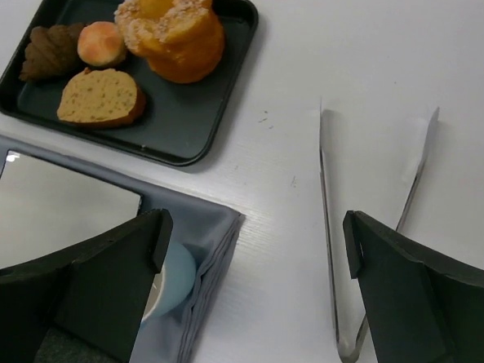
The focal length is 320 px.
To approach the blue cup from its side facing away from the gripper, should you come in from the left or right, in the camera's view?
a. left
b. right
a.
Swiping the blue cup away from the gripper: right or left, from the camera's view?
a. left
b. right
a.
